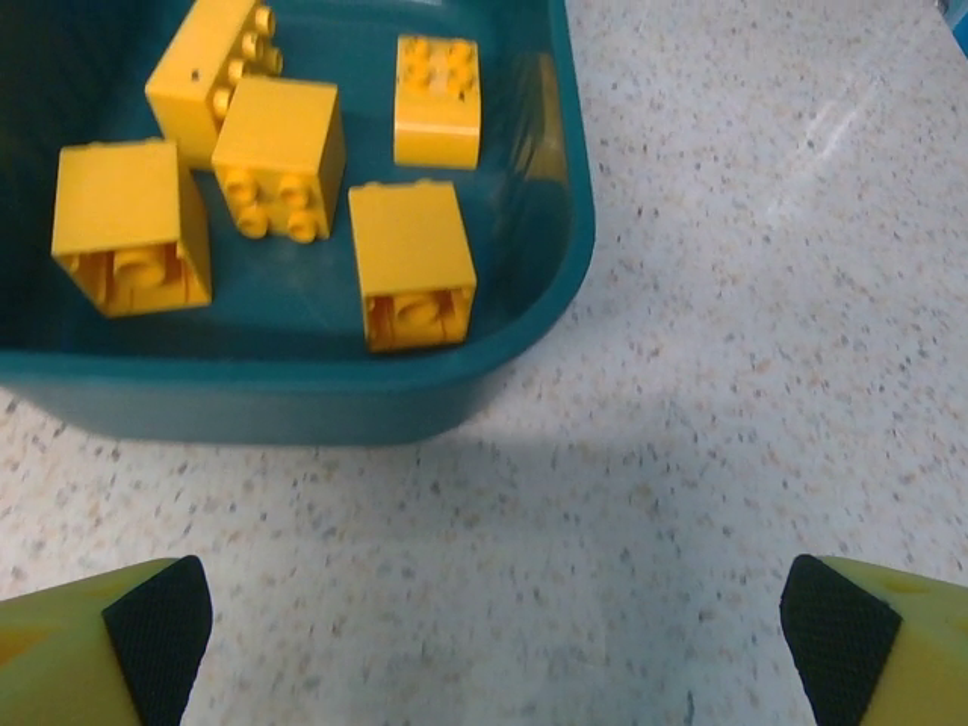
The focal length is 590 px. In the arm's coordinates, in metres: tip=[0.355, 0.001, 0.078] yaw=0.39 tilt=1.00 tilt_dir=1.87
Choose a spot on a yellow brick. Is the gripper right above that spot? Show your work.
Yellow brick: at (280, 150)
Where the gripper would land: (458, 637)
Offset right in the picture ≈ -0.060 m
Offset up in the picture ≈ 0.132 m
Picture right, in the arm's axes = (cos(yaw), sin(yaw)) = (cos(0.39), sin(0.39)) = (0.925, 0.380)
Picture up, in the arm's axes = (-sin(yaw), cos(yaw)) = (-0.380, 0.925)
Move = offset right × picture right + offset up × picture up = -0.060 × (0.925, 0.380) + 0.132 × (-0.380, 0.925) = (-0.106, 0.099) m
Target = tip + move = (0.355, 0.001) + (-0.106, 0.099) = (0.249, 0.100) m
Distance to move = √((-0.106)² + 0.099²) = 0.145 m
Lined up (within 0.02 m)? 0.145 ≥ 0.02, so no
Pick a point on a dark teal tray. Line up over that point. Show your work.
Dark teal tray: at (266, 366)
Where the gripper would land: (458, 637)
Offset right in the picture ≈ -0.041 m
Offset up in the picture ≈ 0.039 m
Picture right, in the arm's axes = (cos(yaw), sin(yaw)) = (cos(0.39), sin(0.39)) = (0.925, 0.380)
Picture up, in the arm's axes = (-sin(yaw), cos(yaw)) = (-0.380, 0.925)
Move = offset right × picture right + offset up × picture up = -0.041 × (0.925, 0.380) + 0.039 × (-0.380, 0.925) = (-0.053, 0.020) m
Target = tip + move = (0.355, 0.001) + (-0.053, 0.020) = (0.302, 0.021) m
Distance to move = √((-0.053)² + 0.020²) = 0.057 m
Lined up to begin with (within 0.02 m)? 0.057 ≥ 0.02, so no
